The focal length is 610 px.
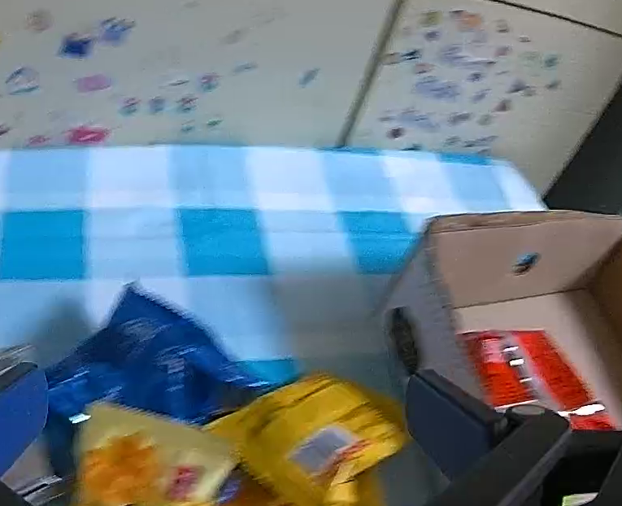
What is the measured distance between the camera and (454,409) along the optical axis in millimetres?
119

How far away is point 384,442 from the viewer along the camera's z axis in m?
0.273

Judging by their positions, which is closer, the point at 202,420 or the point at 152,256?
the point at 202,420

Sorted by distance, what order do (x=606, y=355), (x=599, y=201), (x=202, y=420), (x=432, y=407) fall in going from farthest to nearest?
(x=599, y=201)
(x=606, y=355)
(x=202, y=420)
(x=432, y=407)

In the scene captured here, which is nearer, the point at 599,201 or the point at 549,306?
the point at 549,306

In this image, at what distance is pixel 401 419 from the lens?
0.292 meters

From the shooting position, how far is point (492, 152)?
0.523 metres

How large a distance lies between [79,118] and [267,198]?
13.7cm

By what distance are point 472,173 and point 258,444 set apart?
1.047ft

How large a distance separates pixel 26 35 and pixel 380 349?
0.278 meters

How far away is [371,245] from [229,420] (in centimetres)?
17.2

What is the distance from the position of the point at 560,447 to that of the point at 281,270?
0.944 feet

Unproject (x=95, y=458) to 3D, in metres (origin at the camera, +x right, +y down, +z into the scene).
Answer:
(-0.087, 0.086, 0.228)

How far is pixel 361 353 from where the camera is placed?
13.63 inches

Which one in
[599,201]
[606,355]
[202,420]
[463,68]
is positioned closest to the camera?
[202,420]

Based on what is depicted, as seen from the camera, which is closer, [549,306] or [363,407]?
[363,407]

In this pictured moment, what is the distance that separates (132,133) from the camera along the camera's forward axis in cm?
39.2

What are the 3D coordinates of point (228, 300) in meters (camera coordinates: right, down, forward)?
(-0.047, 0.027, 0.341)

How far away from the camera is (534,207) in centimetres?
49.5

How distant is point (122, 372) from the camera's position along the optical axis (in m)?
0.250

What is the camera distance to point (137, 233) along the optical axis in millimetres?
353

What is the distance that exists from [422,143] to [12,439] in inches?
16.70

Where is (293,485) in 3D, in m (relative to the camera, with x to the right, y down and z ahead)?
(-0.006, 0.100, 0.248)
